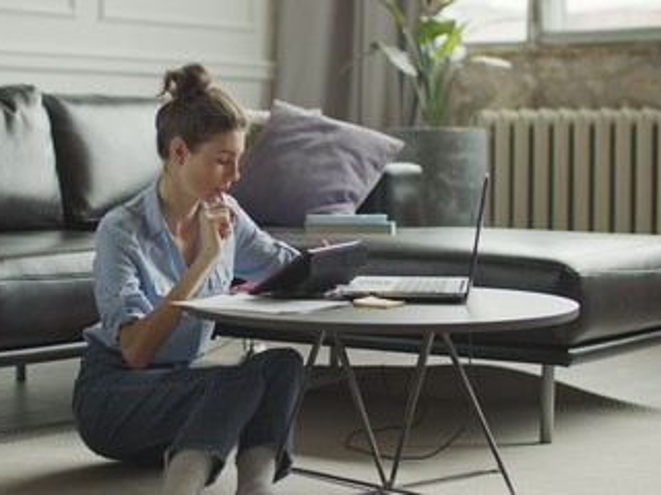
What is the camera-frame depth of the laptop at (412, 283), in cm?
240.2
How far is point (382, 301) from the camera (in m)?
2.279
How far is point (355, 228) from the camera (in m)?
3.182
